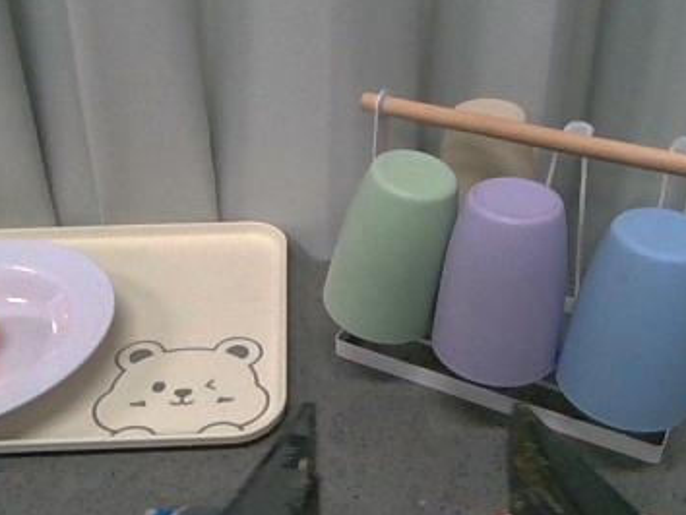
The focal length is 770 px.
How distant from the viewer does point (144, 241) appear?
27.32 inches

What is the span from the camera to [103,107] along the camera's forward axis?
612mm

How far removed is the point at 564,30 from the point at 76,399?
44.0cm

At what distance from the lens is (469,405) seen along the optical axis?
1.702ft

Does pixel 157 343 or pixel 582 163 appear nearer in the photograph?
pixel 582 163

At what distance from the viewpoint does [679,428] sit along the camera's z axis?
50.3 centimetres

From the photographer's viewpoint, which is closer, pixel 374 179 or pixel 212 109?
pixel 374 179

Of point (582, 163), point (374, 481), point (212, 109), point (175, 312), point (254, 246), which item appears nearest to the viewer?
point (374, 481)

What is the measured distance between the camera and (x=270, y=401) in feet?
1.685

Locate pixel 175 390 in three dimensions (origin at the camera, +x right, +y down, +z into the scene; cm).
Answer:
(-11.4, 9.0, 52.5)

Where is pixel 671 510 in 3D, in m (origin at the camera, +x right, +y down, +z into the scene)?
(0.189, 0.145, 0.445)

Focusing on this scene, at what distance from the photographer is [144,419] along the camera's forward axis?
0.499 m

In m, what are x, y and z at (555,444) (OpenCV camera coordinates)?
(0.025, 0.022, 0.091)

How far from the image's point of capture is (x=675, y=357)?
400 mm

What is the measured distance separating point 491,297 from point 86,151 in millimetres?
394

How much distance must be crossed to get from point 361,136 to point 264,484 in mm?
541

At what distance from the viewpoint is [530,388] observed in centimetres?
50.0

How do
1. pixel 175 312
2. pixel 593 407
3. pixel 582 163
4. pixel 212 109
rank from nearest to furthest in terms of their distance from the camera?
pixel 593 407
pixel 582 163
pixel 175 312
pixel 212 109

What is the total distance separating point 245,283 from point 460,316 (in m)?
0.245

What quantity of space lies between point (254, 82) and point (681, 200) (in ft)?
1.078

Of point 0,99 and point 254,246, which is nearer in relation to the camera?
point 0,99

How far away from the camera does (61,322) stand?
0.570 meters

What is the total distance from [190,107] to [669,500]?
44.8 cm
